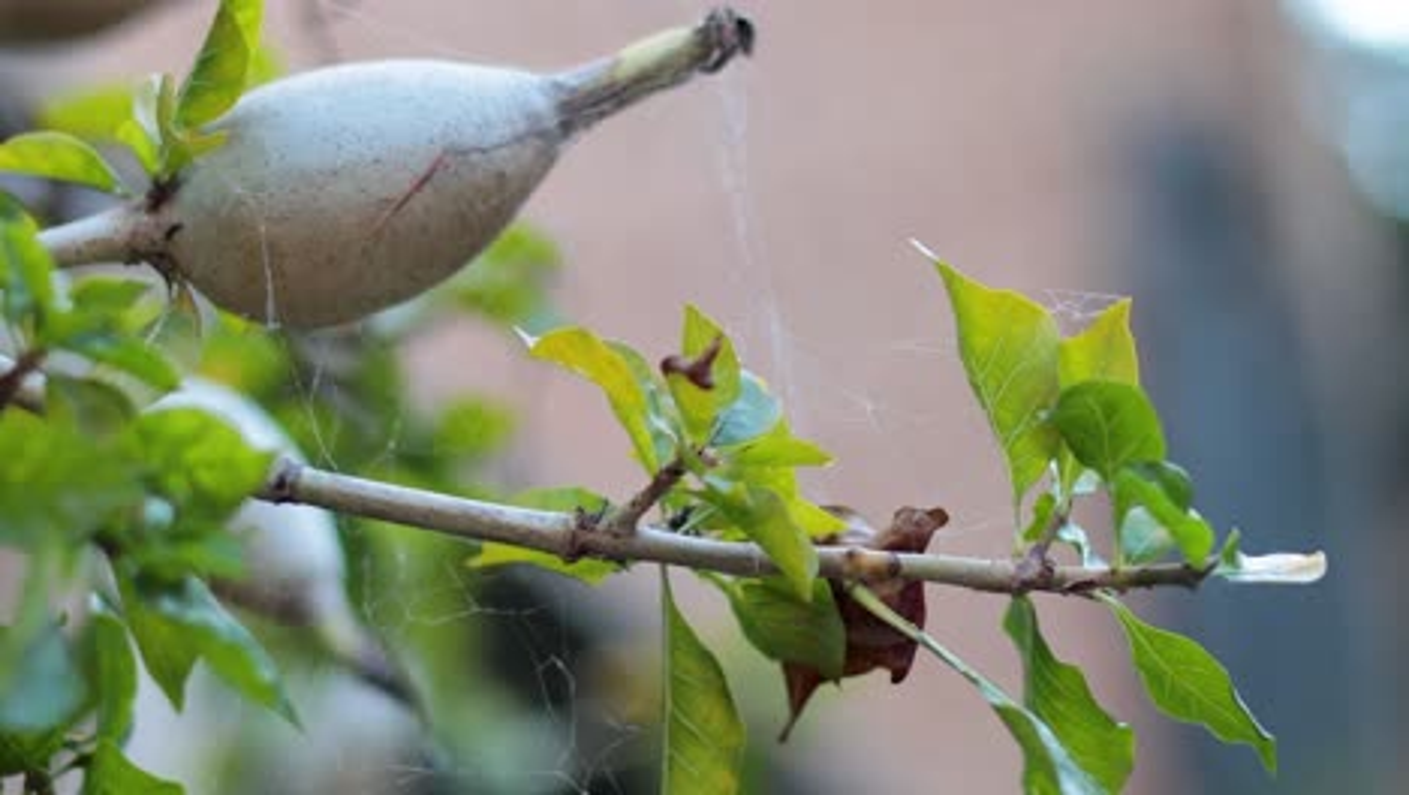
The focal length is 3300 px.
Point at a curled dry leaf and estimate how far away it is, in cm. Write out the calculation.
Location: (856, 618)
Opposite edges: (787, 739), (916, 510)
Span in the image = √((916 − 787)² + (739 − 510)²) = 263 px
True span ≈ 4.2 cm
Distance from the camera = focal length × true span ÷ span in the image = 3300 × 4.2 ÷ 263 = 52.7 cm
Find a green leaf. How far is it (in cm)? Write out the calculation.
Location: (1010, 371)
Opposite edges: (958, 272), (1040, 477)
Span in the image = √((1040 − 958)² + (477 − 272)²) = 221 px
True span ≈ 3.5 cm
Distance from the camera = focal length × true span ÷ span in the image = 3300 × 3.5 ÷ 221 = 52.3 cm
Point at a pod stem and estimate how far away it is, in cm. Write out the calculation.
Location: (103, 236)
Opposite edges: (43, 245), (158, 230)
Span in the image = √((158 − 43)² + (245 − 230)²) = 116 px
True span ≈ 1.9 cm
Distance from the camera = focal length × true span ÷ span in the image = 3300 × 1.9 ÷ 116 = 54.1 cm
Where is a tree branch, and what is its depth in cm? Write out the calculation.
Location: (672, 543)
Opposite edges: (266, 498), (1196, 579)
Span in the image = √((1196 − 266)² + (579 − 498)²) = 934 px
True span ≈ 14.1 cm
Distance from the camera = focal length × true span ÷ span in the image = 3300 × 14.1 ÷ 934 = 49.8 cm
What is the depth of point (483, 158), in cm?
54.1
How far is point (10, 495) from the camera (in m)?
0.412
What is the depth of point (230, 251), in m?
0.532
